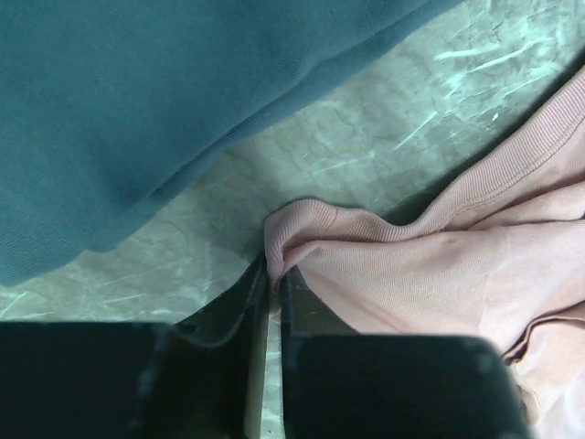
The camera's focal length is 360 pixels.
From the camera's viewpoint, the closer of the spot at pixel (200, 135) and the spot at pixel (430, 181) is the spot at pixel (200, 135).
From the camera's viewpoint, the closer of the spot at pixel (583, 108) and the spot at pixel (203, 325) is the spot at pixel (203, 325).
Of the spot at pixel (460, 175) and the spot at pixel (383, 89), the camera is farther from the spot at pixel (460, 175).
